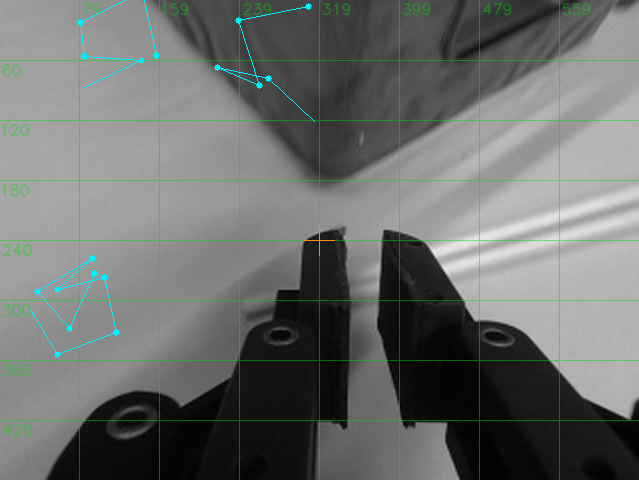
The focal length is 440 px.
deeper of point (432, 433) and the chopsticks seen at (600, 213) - The chopsticks seen at (600, 213)
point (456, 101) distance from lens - 14.4 cm
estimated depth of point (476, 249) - 13.4 cm
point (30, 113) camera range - 14.6 cm
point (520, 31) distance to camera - 13.2 cm
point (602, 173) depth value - 15.1 cm
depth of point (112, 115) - 14.8 cm
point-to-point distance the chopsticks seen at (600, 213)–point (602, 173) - 1.8 cm
